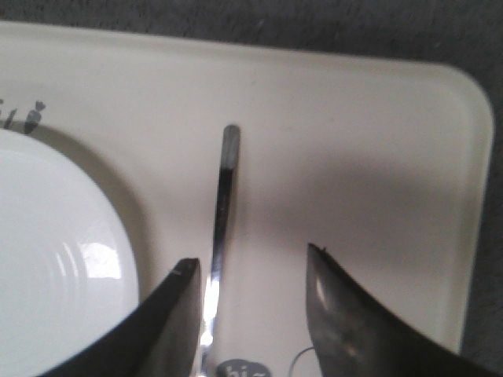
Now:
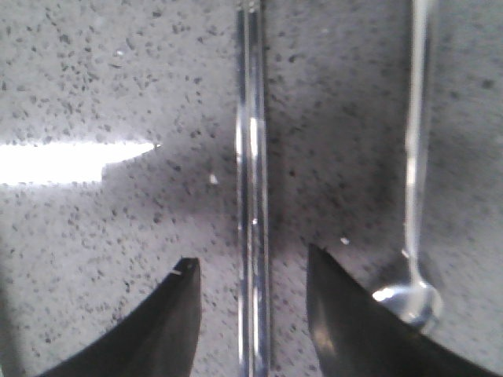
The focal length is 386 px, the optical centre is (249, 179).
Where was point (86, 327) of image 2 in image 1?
out of view
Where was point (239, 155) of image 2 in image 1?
out of view
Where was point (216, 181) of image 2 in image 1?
out of view
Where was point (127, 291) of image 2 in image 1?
out of view
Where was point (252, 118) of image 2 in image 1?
out of view
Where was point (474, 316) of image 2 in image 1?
out of view
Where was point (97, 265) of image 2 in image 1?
out of view
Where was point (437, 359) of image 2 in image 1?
on the gripper
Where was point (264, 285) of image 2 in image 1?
out of view
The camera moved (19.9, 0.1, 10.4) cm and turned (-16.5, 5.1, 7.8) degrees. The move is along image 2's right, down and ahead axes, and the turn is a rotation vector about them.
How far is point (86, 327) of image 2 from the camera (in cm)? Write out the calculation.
In image 1: out of view, so can't triangulate
Depth by eye ~ 15.8 cm
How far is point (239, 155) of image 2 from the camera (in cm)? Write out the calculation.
In image 1: out of view, so can't triangulate
Depth by eye ~ 14.4 cm
